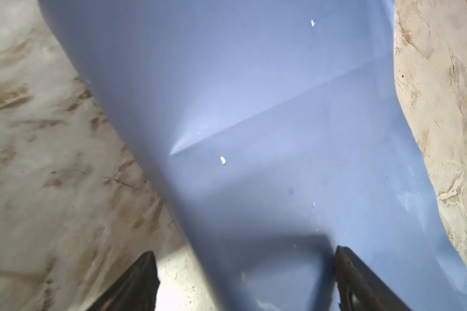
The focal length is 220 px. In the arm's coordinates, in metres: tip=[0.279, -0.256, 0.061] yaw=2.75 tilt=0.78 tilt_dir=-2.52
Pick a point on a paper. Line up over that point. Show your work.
Paper: at (243, 82)
Going straight down, the gripper lands at: (244, 267)
Error right in the picture ≈ -0.018 m
Error up in the picture ≈ 0.061 m
Picture right, in the arm's axes = (cos(yaw), sin(yaw)) = (cos(2.75), sin(2.75)) = (-0.924, 0.382)
Picture up, in the arm's axes = (-sin(yaw), cos(yaw)) = (-0.382, -0.924)
Move = error right * picture right + error up * picture up = -0.018 * (-0.924, 0.382) + 0.061 * (-0.382, -0.924) = (-0.007, -0.063) m
Goal = tip + move = (0.279, -0.256) + (-0.007, -0.063) = (0.272, -0.319) m
Distance to move = sqrt((-0.007)^2 + (-0.063)^2) = 0.063 m
Lined up before the move (within 0.02 m)? 0.063 >= 0.02, so no
